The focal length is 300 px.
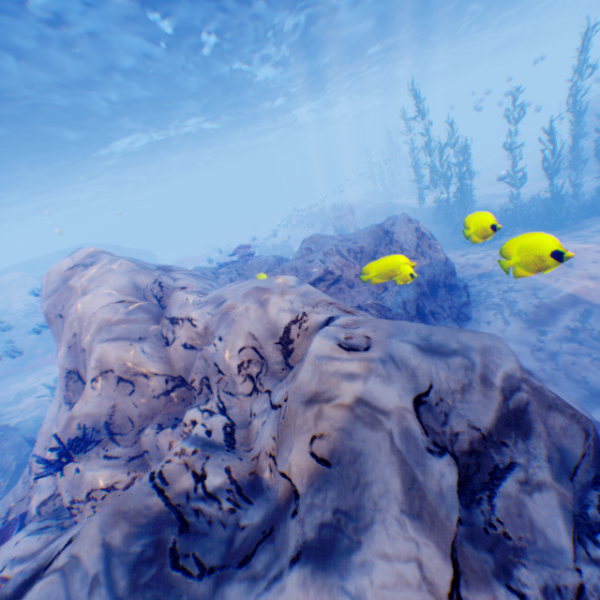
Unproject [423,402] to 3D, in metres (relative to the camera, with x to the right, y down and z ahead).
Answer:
(1.04, 0.87, 2.53)

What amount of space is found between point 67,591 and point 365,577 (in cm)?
203

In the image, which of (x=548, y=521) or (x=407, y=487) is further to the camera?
(x=548, y=521)

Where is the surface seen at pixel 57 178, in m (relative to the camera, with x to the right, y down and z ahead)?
(-23.30, -11.67, 28.84)

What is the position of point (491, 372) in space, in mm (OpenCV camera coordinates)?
(1706, 647, 2670)

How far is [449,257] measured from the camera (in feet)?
40.0

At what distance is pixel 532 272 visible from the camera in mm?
3732

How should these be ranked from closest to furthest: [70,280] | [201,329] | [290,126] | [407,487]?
[407,487] → [201,329] → [70,280] → [290,126]

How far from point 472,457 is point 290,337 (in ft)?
7.24

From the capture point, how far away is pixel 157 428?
4281 millimetres

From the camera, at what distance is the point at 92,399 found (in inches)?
182

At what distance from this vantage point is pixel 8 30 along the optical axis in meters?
9.72

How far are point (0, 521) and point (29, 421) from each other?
8441 mm

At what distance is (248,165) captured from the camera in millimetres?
77875

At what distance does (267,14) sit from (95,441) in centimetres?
1791

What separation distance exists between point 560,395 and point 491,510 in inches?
157

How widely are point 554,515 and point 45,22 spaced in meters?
16.7

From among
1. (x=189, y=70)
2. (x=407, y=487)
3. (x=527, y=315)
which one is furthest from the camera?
(x=189, y=70)

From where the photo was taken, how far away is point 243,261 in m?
12.8

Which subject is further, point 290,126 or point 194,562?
point 290,126

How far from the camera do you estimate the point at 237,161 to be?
62.5m

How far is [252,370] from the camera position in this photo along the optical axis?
12.4ft

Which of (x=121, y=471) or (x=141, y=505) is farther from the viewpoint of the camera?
(x=121, y=471)
